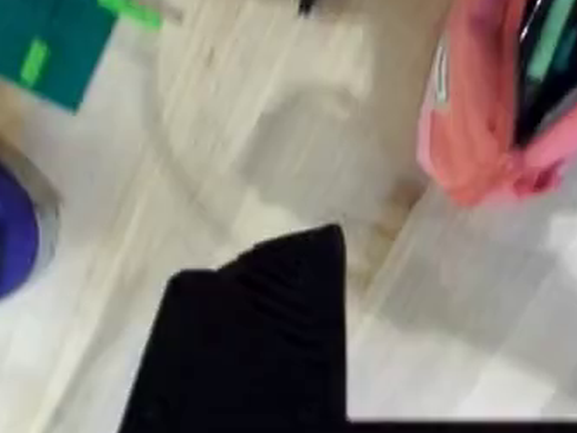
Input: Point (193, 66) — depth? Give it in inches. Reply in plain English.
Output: Point (193, 66) has a depth from the camera of 14 in.
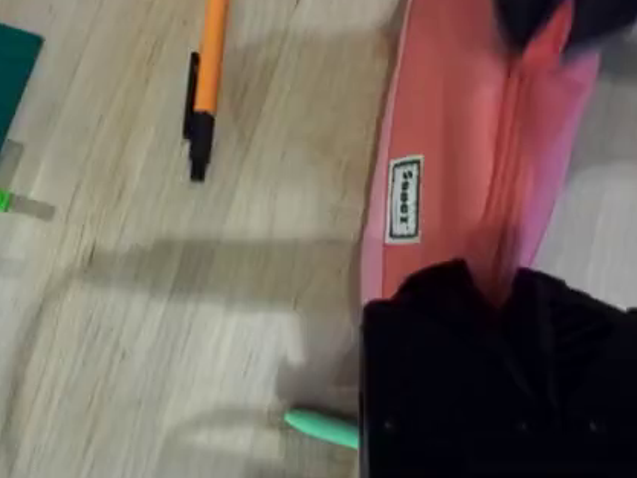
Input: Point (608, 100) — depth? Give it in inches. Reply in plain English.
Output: Point (608, 100) has a depth from the camera of 12 in.
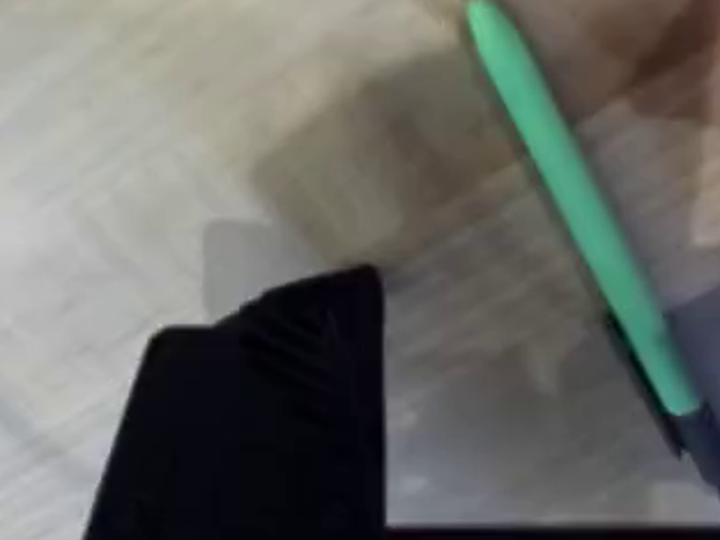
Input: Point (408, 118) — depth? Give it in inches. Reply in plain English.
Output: Point (408, 118) has a depth from the camera of 8 in.
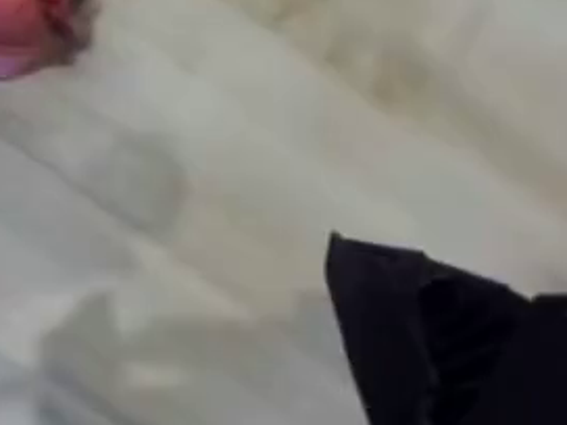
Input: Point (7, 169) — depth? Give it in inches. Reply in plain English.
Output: Point (7, 169) has a depth from the camera of 16 in.
